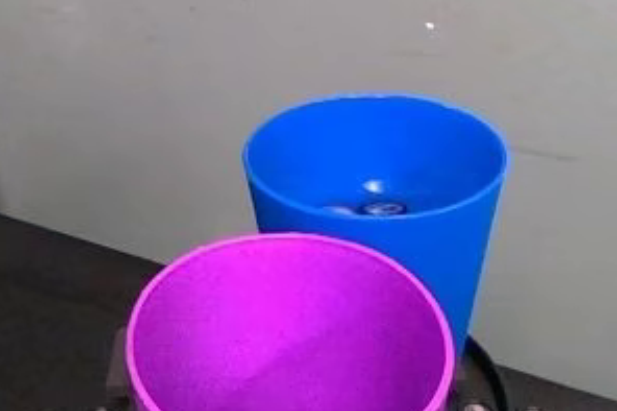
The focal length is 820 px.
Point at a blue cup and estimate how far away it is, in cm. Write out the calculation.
Pixel: (397, 174)
Edge pixels: (276, 117), (487, 245)
Size in pixels = sqrt((487 - 276)**2 + (245 - 117)**2) = 247 px
Actual size ~ 6.3 cm
Depth = focal length * actual size / size in pixels = 820 * 6.3 / 247 = 20.9 cm
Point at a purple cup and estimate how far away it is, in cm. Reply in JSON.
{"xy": [290, 359], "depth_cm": 16.0}
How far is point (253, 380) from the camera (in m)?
0.161
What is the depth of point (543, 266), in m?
0.637
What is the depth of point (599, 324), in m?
0.633
